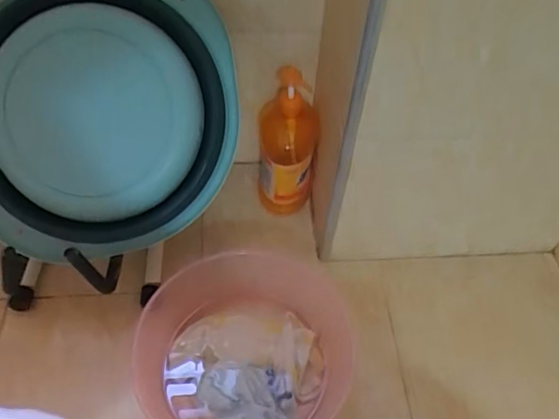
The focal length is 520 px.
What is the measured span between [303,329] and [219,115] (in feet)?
1.10

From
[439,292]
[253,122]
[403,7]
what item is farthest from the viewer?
[253,122]

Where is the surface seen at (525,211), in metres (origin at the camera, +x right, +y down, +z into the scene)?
(0.392, 0.002, 0.827)

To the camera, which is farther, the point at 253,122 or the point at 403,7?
the point at 253,122

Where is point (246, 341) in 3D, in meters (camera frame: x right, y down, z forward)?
(-0.048, 0.192, 0.758)

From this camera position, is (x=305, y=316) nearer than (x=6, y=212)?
No

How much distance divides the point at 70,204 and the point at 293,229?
0.39m

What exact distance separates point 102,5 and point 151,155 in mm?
198

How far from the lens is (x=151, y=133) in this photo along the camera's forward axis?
0.69 m

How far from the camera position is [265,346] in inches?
29.78

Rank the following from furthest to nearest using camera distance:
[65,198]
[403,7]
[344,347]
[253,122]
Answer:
[253,122], [344,347], [65,198], [403,7]

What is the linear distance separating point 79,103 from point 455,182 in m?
0.54

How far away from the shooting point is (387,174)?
28.61 inches

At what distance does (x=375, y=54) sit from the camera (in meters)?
0.58

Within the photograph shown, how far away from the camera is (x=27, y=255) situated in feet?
2.35

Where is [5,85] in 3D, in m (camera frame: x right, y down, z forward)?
(-0.349, -0.159, 0.665)

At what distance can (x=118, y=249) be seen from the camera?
0.71 metres

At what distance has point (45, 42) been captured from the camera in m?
0.66

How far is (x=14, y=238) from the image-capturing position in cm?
70.1

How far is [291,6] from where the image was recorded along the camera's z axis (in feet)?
2.49

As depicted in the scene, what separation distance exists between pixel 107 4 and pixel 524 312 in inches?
30.76

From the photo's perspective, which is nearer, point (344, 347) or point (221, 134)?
point (221, 134)
